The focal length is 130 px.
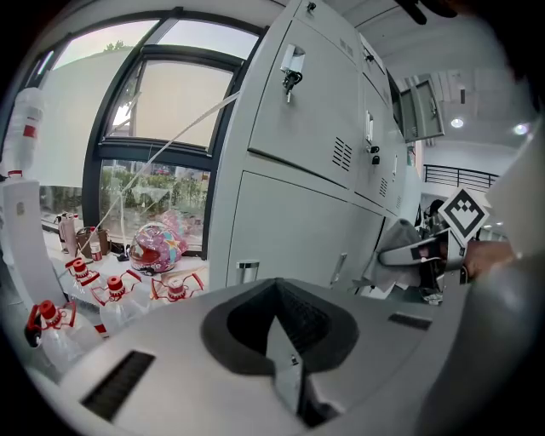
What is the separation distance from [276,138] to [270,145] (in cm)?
1.6

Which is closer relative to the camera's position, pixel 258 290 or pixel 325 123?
pixel 258 290

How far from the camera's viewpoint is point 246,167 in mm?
180

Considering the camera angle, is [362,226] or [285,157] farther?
[362,226]

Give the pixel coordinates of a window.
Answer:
[128,128]

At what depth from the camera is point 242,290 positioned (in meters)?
0.08

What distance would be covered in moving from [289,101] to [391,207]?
0.64 m

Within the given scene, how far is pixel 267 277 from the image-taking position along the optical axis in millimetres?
245

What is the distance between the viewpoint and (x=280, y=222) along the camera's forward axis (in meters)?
0.23

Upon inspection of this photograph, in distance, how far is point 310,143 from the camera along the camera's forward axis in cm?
21.3

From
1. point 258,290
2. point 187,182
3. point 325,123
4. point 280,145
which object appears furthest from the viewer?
point 187,182

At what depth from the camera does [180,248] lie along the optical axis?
2.073 ft

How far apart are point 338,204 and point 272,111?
241mm

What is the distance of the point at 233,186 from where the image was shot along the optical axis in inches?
7.06

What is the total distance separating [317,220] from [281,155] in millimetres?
152

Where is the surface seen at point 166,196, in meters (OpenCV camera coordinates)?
(-0.783, -0.156, 0.777)

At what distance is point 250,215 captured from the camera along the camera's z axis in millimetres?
201

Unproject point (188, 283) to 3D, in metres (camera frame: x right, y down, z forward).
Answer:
(-0.375, 0.292, 0.472)
